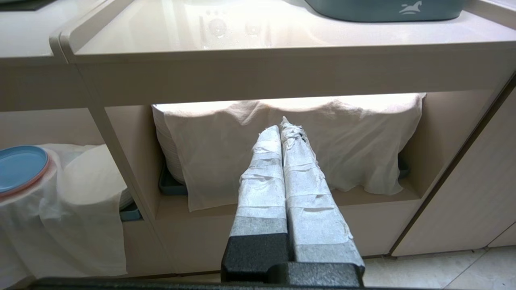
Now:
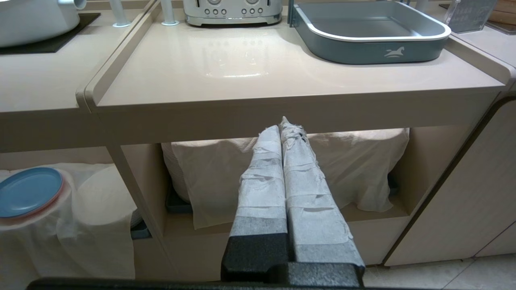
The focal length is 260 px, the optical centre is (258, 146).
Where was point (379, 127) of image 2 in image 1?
[394, 90]
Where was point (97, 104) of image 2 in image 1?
[75, 52]
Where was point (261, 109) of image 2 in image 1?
[263, 63]
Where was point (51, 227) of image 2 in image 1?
[34, 207]
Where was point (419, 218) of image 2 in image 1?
[430, 202]
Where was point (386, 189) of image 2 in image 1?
[396, 170]
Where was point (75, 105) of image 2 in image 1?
[49, 53]
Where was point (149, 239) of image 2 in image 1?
[140, 221]
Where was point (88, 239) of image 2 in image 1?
[73, 220]
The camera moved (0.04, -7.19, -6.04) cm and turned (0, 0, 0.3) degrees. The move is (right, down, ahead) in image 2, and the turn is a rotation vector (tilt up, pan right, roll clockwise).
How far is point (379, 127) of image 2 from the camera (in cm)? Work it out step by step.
Same point in image 1: (394, 90)
Lens distortion: small
Without the rotation = (394, 90) rotated by (0, 0, -0.3) degrees = (394, 89)
Parallax in y = 89 - 127 = -38 px
Pixels from centre = 89 - 146 = -57 px
Depth = (focal length * move down - pixels from centre * move ahead) / parallax = (260 * (-7.19) - (-57) * (-6.04)) / (-38) = (-1869.4 - 344.28) / (-38) = -2213.68 / (-38) = 58.3 cm
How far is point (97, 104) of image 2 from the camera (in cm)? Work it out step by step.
Same point in image 1: (75, 52)
Lens distortion: small
Without the rotation = (75, 52) rotated by (0, 0, -0.3) degrees = (75, 53)
Parallax in y = 53 - 104 = -51 px
Pixels from centre = 53 - 146 = -93 px
Depth = (focal length * move down - pixels from centre * move ahead) / parallax = (260 * (-7.19) - (-93) * (-6.04)) / (-51) = (-1869.4 - 561.72) / (-51) = -2431.12 / (-51) = 47.7 cm
